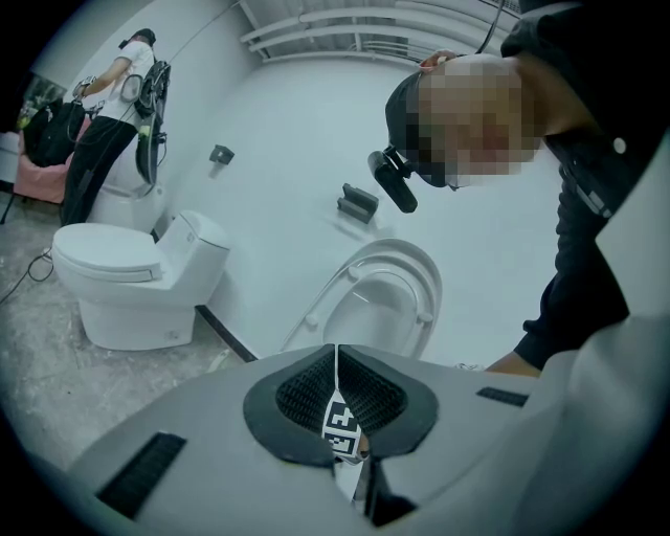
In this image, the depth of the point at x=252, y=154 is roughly 0.872 meters.
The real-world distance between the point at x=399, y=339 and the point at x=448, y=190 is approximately 0.720 meters.
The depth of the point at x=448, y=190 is 0.622 meters.
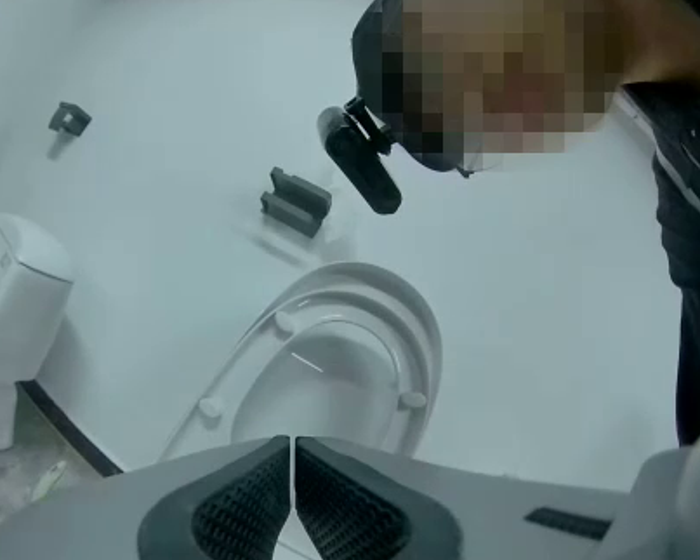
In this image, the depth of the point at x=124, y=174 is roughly 0.665 meters.
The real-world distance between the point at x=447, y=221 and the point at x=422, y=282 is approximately 0.195 meters.
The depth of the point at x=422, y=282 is 0.697 meters.
